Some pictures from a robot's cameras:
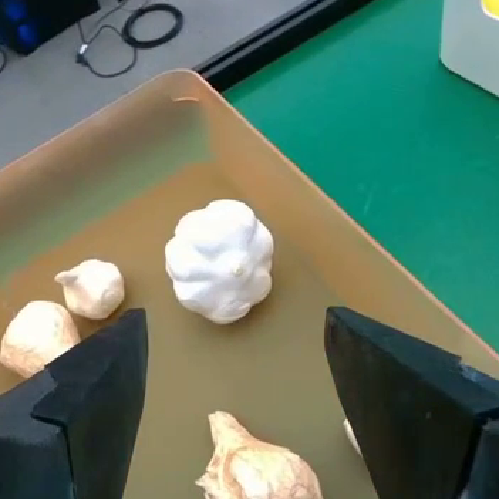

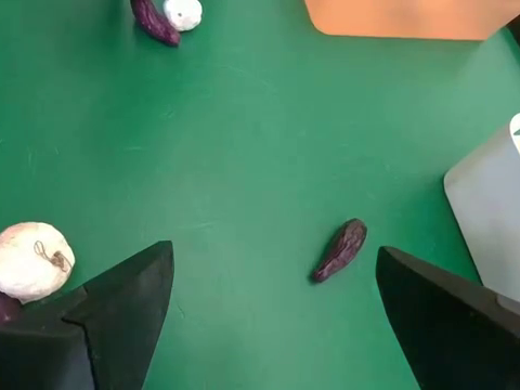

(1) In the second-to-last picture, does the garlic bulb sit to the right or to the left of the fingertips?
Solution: left
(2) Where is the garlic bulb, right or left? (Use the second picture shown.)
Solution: left
